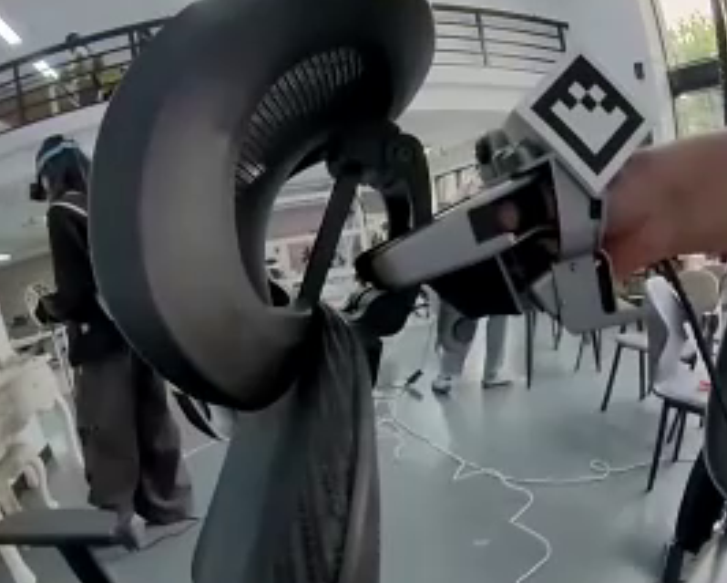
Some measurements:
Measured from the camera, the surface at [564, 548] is 47 inches away.
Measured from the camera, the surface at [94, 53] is 153 inches away.
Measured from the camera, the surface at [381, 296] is 11 inches away.
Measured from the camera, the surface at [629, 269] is 10 inches away.
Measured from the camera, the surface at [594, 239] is 9 inches away.
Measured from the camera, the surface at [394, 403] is 101 inches away.
